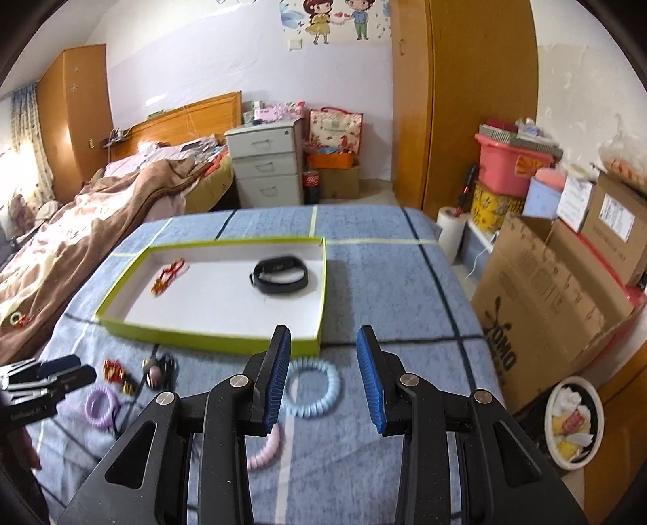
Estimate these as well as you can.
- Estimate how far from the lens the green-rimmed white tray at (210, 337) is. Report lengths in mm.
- 193 mm
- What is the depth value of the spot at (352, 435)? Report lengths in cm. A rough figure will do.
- 15 cm
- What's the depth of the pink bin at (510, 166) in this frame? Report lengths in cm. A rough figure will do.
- 65 cm
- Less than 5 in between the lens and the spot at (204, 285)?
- No
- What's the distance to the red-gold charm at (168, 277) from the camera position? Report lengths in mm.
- 300 mm
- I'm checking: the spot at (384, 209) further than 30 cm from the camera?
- Yes
